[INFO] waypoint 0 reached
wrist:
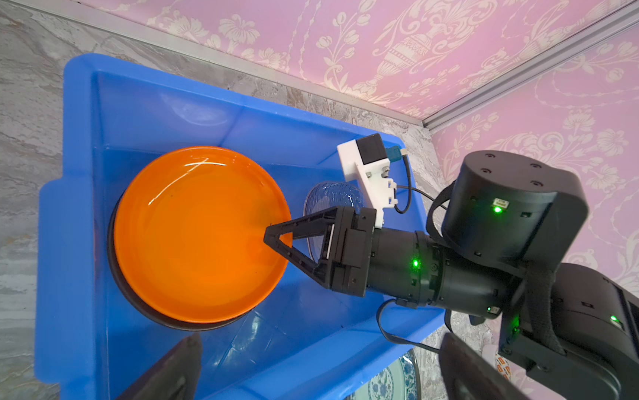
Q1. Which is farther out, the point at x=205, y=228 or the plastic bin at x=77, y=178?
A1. point at x=205, y=228

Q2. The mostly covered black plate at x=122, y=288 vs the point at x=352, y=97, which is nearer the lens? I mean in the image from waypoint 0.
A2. mostly covered black plate at x=122, y=288

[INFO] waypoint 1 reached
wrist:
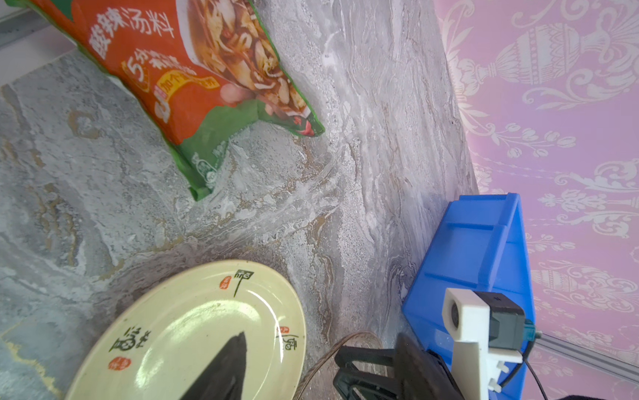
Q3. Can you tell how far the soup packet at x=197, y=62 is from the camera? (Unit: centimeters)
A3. 13.4

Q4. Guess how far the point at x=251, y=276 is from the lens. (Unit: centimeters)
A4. 19.1

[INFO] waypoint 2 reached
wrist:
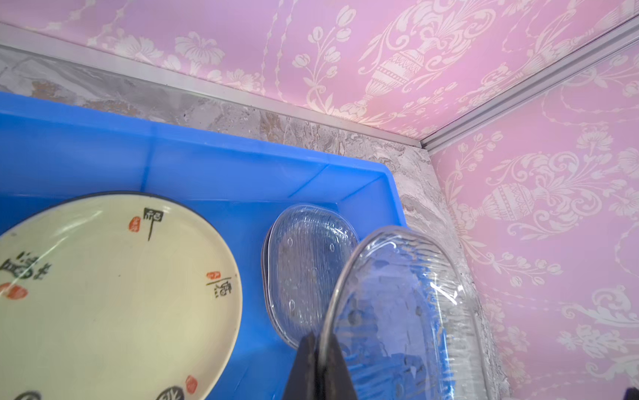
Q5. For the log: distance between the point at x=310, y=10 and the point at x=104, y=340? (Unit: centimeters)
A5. 33.3

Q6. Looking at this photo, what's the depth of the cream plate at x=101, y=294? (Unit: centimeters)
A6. 16.9

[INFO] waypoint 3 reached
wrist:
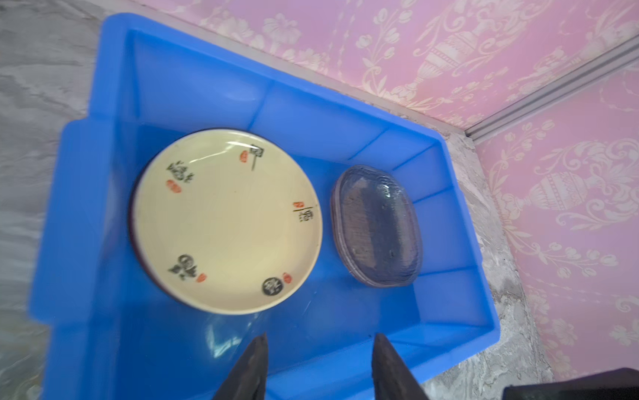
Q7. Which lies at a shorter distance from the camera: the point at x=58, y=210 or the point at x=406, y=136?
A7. point at x=58, y=210

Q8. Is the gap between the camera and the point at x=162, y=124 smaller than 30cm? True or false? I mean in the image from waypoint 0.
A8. True.

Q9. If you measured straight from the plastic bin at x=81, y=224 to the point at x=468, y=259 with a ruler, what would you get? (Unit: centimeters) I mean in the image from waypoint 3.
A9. 35.0

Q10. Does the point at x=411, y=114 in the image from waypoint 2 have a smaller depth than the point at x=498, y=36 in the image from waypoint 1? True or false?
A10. False.

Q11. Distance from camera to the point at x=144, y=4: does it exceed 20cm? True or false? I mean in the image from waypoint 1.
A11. False.

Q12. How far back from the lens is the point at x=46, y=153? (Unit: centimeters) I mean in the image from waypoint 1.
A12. 12.5

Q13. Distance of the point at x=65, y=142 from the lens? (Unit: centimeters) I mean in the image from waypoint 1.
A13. 12.9

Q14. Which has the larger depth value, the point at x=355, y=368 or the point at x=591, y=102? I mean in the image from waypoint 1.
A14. point at x=591, y=102

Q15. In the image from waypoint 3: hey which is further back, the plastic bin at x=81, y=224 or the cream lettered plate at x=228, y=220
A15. cream lettered plate

